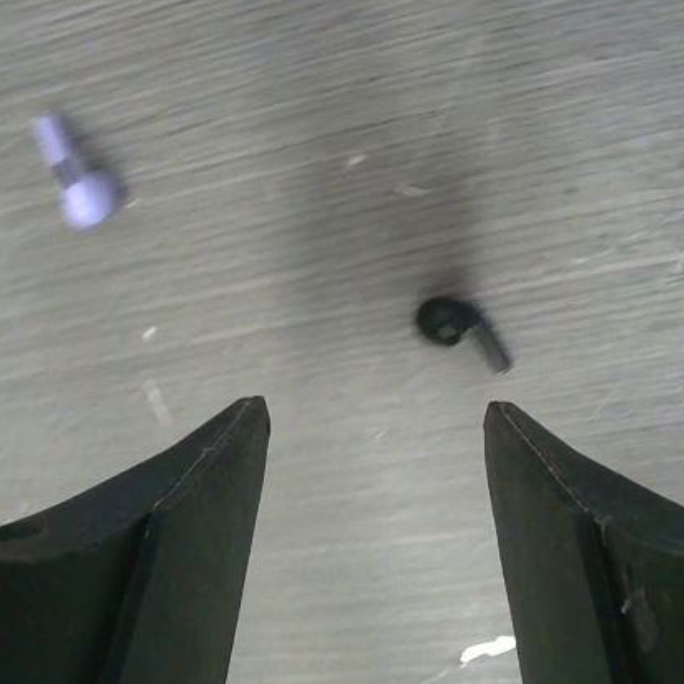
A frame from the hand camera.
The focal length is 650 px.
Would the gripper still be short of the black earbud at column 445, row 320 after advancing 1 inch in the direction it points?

yep

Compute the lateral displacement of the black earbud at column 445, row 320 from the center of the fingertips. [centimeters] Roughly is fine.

2 centimeters right

